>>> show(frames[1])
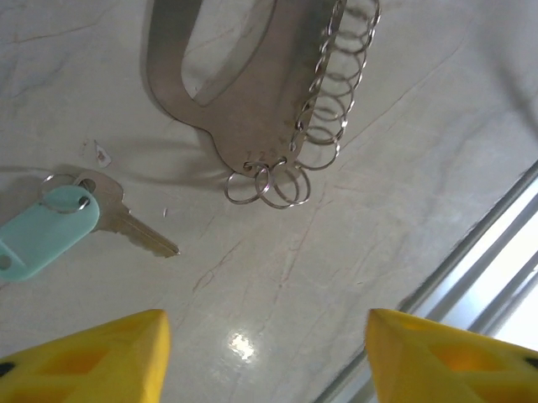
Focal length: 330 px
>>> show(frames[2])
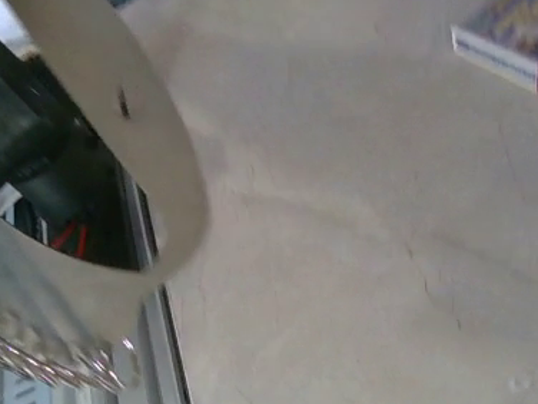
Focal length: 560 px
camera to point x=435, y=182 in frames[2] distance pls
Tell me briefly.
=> Somewhere near 35.3 cm.
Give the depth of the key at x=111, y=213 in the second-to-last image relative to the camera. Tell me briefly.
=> About 14.2 cm from the camera.
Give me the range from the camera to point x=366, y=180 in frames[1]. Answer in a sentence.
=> Point x=366, y=180 in frames[1] sits about 17.7 cm away.
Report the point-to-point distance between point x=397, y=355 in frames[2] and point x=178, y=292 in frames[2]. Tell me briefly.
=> roughly 14.7 cm
